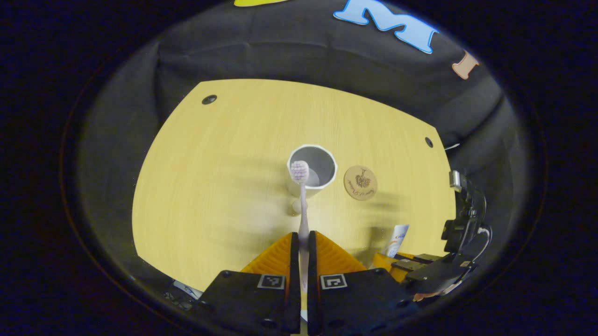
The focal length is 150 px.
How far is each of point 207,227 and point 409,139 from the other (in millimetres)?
535

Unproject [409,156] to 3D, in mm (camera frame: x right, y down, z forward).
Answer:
(289, -40, 308)

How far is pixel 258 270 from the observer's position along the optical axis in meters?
0.071

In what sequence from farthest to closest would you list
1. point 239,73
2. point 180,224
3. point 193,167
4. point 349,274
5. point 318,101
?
1. point 239,73
2. point 318,101
3. point 193,167
4. point 180,224
5. point 349,274

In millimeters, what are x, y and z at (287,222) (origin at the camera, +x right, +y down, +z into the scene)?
(-19, 95, 219)

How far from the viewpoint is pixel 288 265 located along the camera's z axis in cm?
7.8

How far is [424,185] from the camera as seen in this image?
280 mm

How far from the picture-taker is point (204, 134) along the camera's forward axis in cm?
27.0

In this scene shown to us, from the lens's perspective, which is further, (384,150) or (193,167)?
(384,150)

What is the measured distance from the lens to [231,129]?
0.923 feet

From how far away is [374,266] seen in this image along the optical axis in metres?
0.171

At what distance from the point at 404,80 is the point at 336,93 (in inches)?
11.30

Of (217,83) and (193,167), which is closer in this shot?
(193,167)

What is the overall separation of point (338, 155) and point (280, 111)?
173 mm

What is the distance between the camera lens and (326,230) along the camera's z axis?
0.722ft

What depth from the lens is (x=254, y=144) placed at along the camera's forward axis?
27.0 centimetres

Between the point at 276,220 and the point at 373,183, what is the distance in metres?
0.195

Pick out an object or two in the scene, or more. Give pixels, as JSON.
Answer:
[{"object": "open cup", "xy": [312, 167]}, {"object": "toothbrush", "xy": [302, 205]}]
